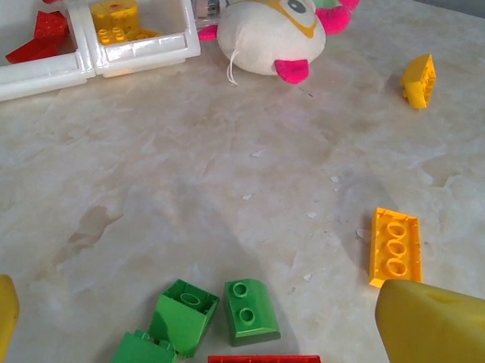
[request] Would a block dropped immediately to the image-left of the orange lego at pixel x=419, y=78 crowd the space between the orange lego at pixel x=419, y=78 and the green brick at pixel x=184, y=311?
[reply] yes
[request] Which way would a fan aimed from the orange lego at pixel x=419, y=78 at the green brick at pixel x=184, y=311 push the air, left or right as seen by the camera?
[reply] left
[request] If a wipe transition reveals the image starting from the left edge, is the gripper revealed after or before the small orange plastic brick at pixel x=395, y=251?
[reply] before
[request] Adding atmospheric haze in post, where far objects fade toward gray, which of the orange lego at pixel x=419, y=78 or the green brick at pixel x=184, y=311 would keep more of its original color?
[reply] the green brick
[request] Would an on-camera flash light the orange lego at pixel x=419, y=78 less strongly than the green brick at pixel x=184, y=311?
[reply] yes
